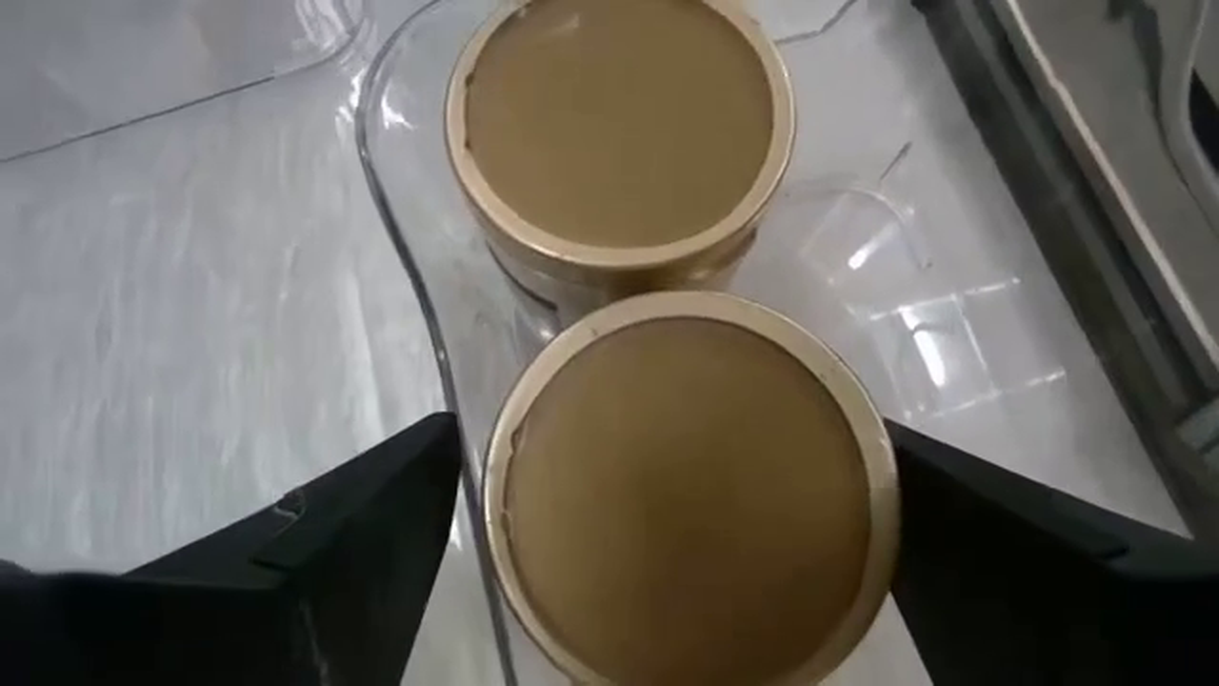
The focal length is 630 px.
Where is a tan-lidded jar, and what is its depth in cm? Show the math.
Location: (692, 484)
Opposite edges: (484, 488), (896, 488)
Size in pixels = 896 − 484 = 412 px
Real size ≈ 5.9 cm
Distance from the camera = focal length × real size / size in pixels = 630 × 5.9 / 412 = 9.0 cm
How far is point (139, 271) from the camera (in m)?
0.225
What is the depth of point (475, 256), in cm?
22.5
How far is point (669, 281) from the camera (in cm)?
10.6
